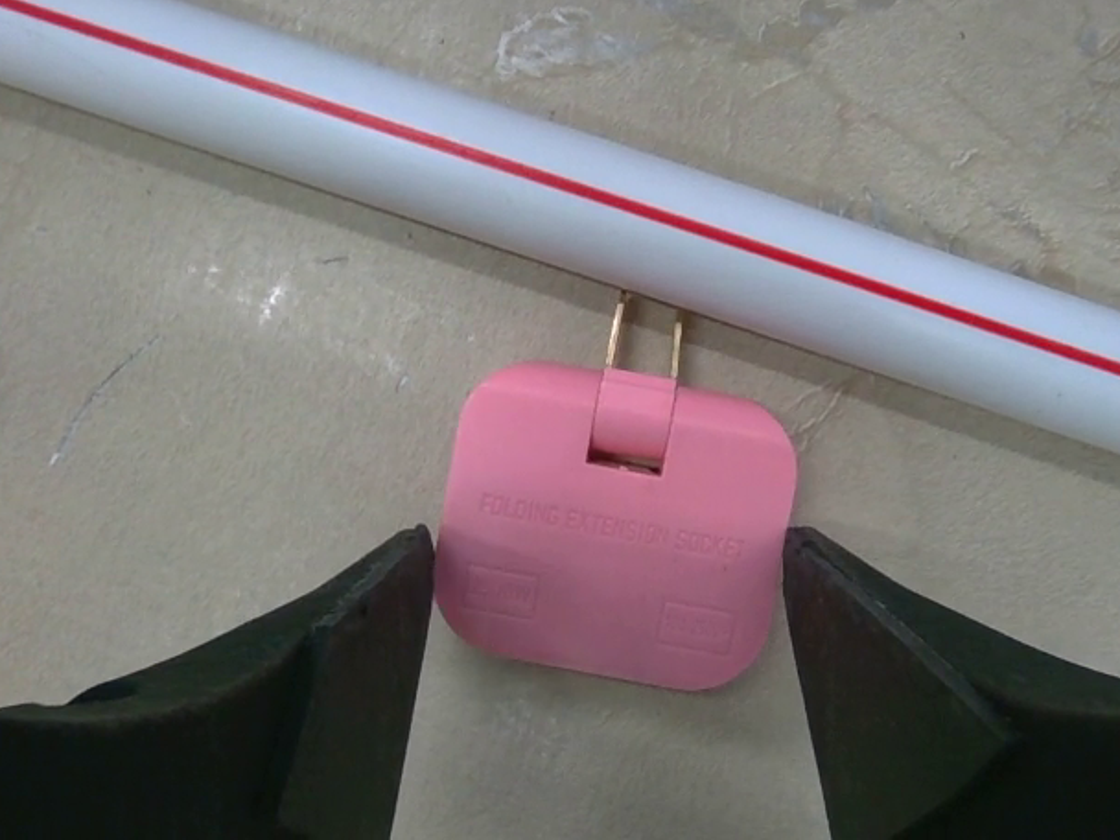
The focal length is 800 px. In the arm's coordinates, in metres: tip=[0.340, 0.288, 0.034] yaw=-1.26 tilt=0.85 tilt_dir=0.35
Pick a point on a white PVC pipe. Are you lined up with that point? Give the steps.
White PVC pipe: pixel (39, 24)
Where the gripper would land if lowered vertically: (611, 549)
Gap right in the image ≈ -0.102 m
Gap up in the image ≈ 0.094 m
Image right, in the arm's axes = (cos(yaw), sin(yaw)) = (cos(-1.26), sin(-1.26)) = (0.306, -0.952)
Image up, in the arm's axes = (-sin(yaw), cos(yaw)) = (0.952, 0.306)
Move = gap right * image right + gap up * image up = -0.102 * (0.306, -0.952) + 0.094 * (0.952, 0.306) = (0.058, 0.126) m
New position = tip + move = (0.340, 0.288) + (0.058, 0.126) = (0.398, 0.414) m
Length of the move = sqrt(0.058^2 + 0.126^2) = 0.139 m
Lined up (within 0.02 m)? 0.139 >= 0.02, so no
